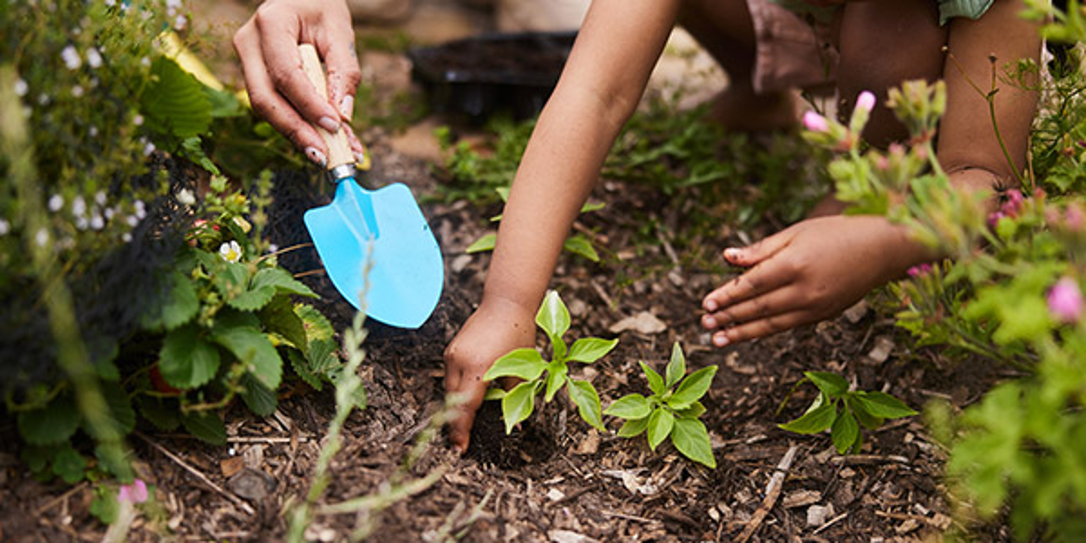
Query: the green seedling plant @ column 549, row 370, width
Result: roughly 7.0 cm
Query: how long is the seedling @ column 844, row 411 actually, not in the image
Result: It measures roughly 7.8 cm.
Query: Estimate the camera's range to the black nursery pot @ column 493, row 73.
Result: About 108.6 cm.
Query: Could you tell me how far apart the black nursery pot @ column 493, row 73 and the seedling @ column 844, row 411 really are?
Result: The distance is about 53.0 cm.
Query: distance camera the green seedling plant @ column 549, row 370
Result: I'd estimate 66.6 cm.
